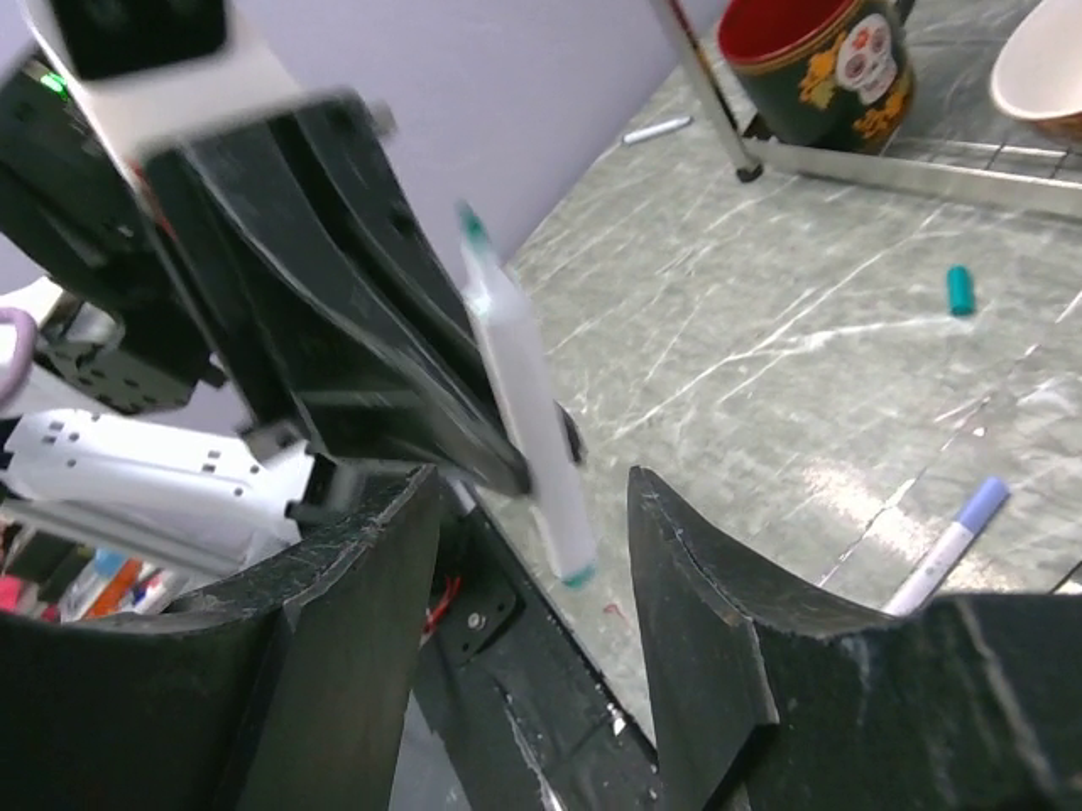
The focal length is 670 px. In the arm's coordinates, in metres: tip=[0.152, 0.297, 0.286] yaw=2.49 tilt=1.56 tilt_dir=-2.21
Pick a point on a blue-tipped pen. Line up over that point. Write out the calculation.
Blue-tipped pen: pixel (950, 544)
Spot straight below the gripper: (890, 725)
Offset right in the image ~ 0.055 m
Offset up in the image ~ 0.076 m
Image right, in the arm's axes = (cos(yaw), sin(yaw)) = (cos(2.49), sin(2.49)) = (-0.795, 0.606)
Image up, in the arm's axes = (-sin(yaw), cos(yaw)) = (-0.606, -0.795)
Move = offset right * image right + offset up * image up = 0.055 * (-0.795, 0.606) + 0.076 * (-0.606, -0.795) = (-0.090, -0.027) m
Target = tip + move = (0.152, 0.297) + (-0.090, -0.027) = (0.062, 0.270) m
Distance to move = sqrt((-0.090)**2 + (-0.027)**2) = 0.094 m
Already lined up (within 0.02 m)? 0.094 >= 0.02, so no
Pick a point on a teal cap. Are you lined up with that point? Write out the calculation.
Teal cap: pixel (961, 289)
Spot straight below the gripper: (890, 725)
Offset right in the image ~ 0.113 m
Offset up in the image ~ 0.228 m
Image right, in the arm's axes = (cos(yaw), sin(yaw)) = (cos(2.49), sin(2.49)) = (-0.795, 0.606)
Image up, in the arm's axes = (-sin(yaw), cos(yaw)) = (-0.606, -0.795)
Move = offset right * image right + offset up * image up = 0.113 * (-0.795, 0.606) + 0.228 * (-0.606, -0.795) = (-0.228, -0.113) m
Target = tip + move = (0.152, 0.297) + (-0.228, -0.113) = (-0.076, 0.184) m
Distance to move = sqrt((-0.228)**2 + (-0.113)**2) = 0.254 m
Lined up (within 0.02 m)? 0.254 >= 0.02, so no
